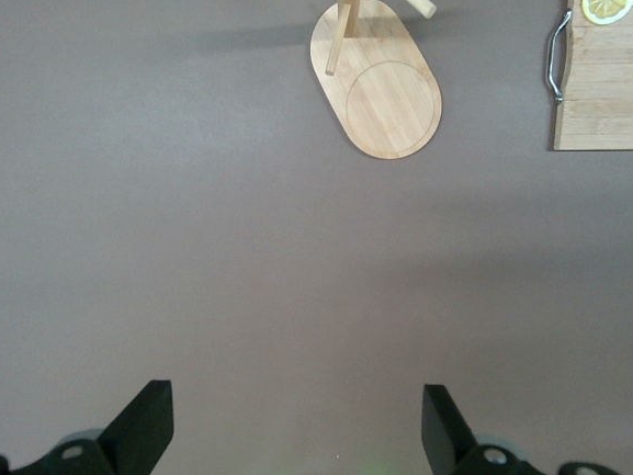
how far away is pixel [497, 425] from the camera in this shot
about 0.670 metres
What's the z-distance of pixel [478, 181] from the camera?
about 0.602 metres
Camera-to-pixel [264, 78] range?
about 0.591 metres
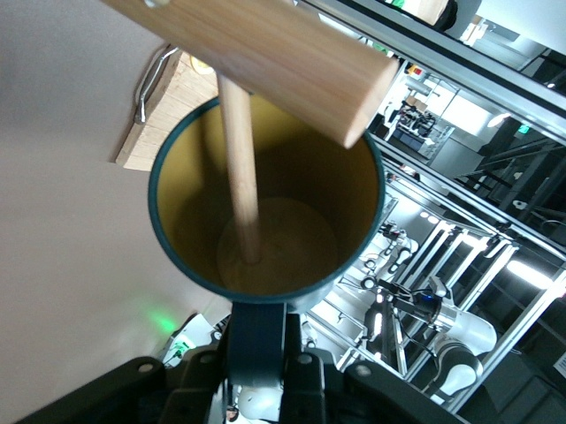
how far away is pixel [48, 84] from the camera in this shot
about 0.315 metres
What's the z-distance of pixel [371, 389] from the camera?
about 0.101 metres
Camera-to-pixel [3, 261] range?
about 0.384 metres
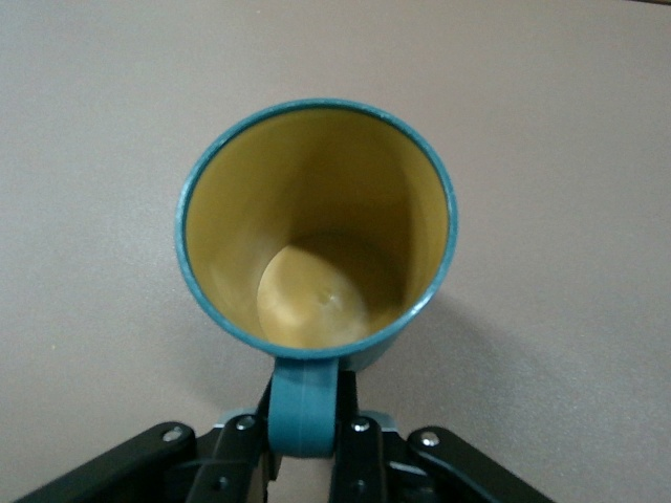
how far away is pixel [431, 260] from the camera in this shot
about 0.131 metres
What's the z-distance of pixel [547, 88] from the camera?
about 0.248 metres
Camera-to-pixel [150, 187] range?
about 0.258 metres
